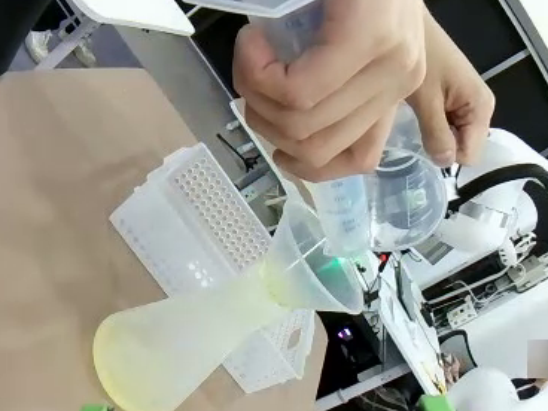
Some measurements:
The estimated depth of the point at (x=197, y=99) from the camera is 396.3 cm.
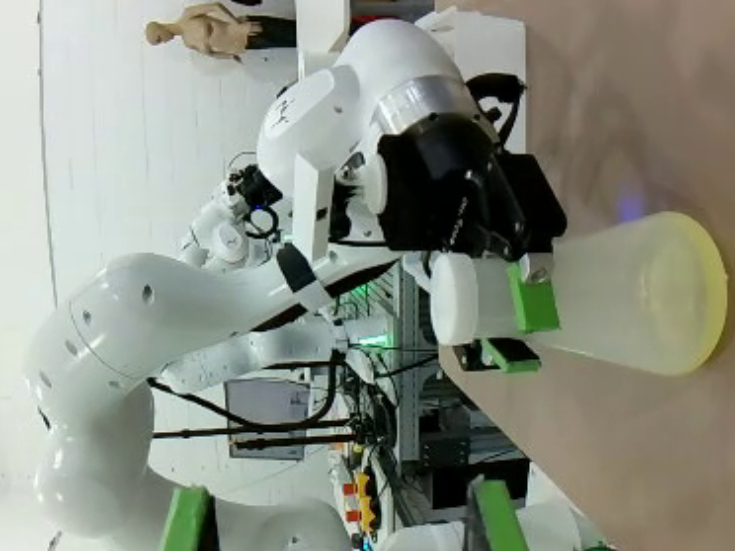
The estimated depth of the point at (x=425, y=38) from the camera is 52.3 cm.
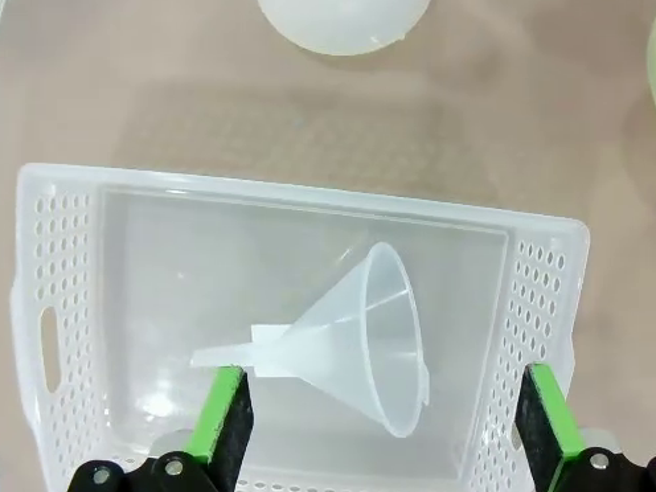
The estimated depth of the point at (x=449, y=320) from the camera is 28.7 cm.
